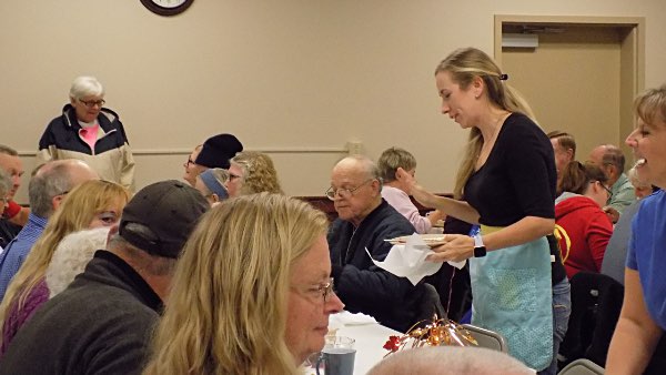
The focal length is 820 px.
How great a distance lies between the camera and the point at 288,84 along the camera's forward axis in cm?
677

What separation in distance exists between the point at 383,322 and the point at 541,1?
4.81 m

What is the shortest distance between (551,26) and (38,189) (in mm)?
5401

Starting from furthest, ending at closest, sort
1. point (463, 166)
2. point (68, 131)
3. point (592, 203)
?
point (68, 131)
point (592, 203)
point (463, 166)

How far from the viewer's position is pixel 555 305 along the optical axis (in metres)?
3.08

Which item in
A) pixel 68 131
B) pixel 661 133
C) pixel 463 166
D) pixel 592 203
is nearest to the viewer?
pixel 661 133

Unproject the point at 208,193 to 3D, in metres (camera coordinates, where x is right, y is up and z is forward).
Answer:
(-0.68, -0.03, 4.42)

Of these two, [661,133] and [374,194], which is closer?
[661,133]

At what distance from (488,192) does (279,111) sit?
3.90m

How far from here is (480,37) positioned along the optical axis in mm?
7223

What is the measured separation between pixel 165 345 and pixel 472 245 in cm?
177

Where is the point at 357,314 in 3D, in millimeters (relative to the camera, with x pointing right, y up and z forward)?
(101, -516, 3312)

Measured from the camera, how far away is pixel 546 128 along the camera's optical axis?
757 cm

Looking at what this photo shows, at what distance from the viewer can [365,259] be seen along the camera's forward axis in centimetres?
367

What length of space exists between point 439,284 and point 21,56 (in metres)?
3.64

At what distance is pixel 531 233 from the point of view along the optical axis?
292 centimetres

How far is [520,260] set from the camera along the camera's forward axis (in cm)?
303

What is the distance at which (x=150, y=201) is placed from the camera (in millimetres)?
1907

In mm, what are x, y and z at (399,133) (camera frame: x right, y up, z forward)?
(573, 467, 7074)

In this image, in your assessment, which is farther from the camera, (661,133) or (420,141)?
(420,141)

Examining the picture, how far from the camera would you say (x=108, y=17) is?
6332mm

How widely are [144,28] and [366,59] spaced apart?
185 centimetres

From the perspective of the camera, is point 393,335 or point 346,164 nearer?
point 393,335
